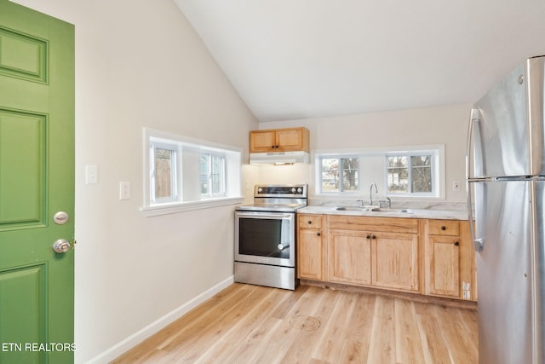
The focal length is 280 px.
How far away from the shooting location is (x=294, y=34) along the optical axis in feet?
8.54

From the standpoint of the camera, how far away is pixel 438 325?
93.6 inches

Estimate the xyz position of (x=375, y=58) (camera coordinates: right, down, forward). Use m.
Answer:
(1.00, -1.19, 2.72)

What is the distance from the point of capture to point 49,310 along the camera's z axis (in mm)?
1371

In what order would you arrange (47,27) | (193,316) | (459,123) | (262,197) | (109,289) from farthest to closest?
(262,197) → (459,123) → (193,316) → (109,289) → (47,27)

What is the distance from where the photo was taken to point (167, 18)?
238 cm

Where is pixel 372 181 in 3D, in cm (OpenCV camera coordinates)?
(126, -1, 356)

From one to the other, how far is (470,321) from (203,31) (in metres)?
3.57

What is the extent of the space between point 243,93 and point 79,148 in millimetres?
2144

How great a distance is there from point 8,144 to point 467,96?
3.77 metres

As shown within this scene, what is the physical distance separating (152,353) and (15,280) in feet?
3.58

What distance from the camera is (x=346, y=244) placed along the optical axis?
120 inches

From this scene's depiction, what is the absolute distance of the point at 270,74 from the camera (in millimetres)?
3129

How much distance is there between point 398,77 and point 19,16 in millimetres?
2959

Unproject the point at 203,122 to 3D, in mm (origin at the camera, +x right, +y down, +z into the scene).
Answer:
(-686, -597, 2824)

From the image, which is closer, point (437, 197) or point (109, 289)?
point (109, 289)

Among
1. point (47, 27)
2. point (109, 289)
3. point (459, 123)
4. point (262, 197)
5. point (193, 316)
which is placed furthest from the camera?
point (262, 197)

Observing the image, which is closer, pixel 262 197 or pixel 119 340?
pixel 119 340

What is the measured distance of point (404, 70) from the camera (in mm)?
2814

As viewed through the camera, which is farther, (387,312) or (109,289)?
(387,312)

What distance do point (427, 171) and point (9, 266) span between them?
12.3 feet

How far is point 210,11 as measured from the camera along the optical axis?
2.53 meters

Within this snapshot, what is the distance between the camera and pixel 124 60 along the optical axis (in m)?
1.99
